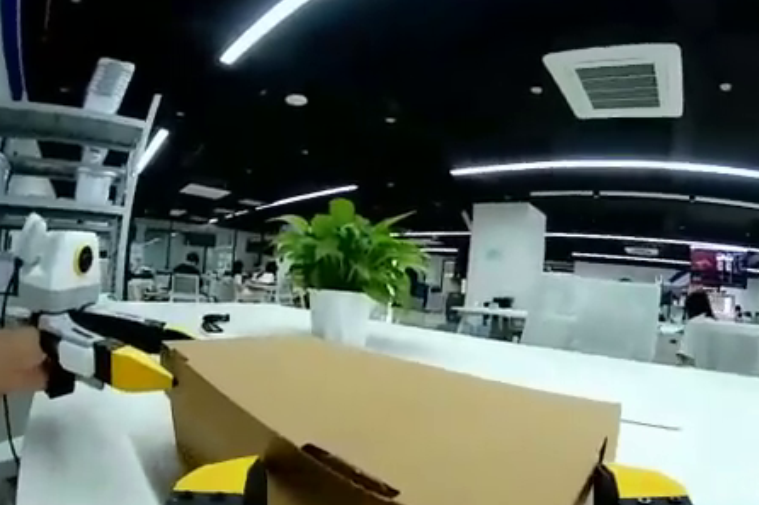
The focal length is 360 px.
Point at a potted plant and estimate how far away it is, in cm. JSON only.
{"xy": [346, 257], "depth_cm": 75.9}
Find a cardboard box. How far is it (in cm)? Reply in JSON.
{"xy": [429, 487], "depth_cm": 8.9}
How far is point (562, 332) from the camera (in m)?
1.117
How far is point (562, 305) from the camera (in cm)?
114.8
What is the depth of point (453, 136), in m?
3.515
